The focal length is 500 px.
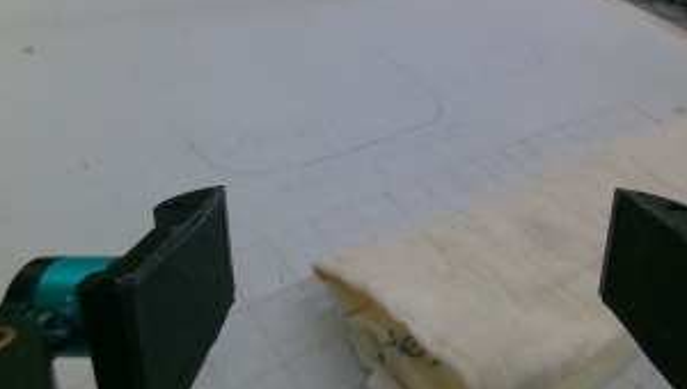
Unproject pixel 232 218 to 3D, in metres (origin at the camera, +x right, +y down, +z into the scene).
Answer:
(-0.043, 0.009, 0.198)

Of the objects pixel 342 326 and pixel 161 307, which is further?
pixel 342 326

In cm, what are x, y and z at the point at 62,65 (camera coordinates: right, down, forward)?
(-14.2, -6.6, 25.8)

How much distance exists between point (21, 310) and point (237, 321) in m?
0.09

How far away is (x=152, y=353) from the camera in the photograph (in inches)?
2.68

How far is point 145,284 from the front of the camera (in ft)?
0.22

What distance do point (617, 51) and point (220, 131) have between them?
1.133ft

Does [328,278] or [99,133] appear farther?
[99,133]

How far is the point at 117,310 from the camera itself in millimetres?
64

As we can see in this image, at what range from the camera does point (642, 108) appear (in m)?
0.33

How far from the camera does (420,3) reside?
40.7 cm

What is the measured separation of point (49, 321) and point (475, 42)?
1.154 feet

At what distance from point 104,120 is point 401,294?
16.3cm

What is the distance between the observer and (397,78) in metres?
0.30

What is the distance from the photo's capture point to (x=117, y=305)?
0.06 metres

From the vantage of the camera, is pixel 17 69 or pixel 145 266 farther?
pixel 17 69

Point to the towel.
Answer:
(523, 305)

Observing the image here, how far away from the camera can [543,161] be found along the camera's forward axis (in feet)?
0.86
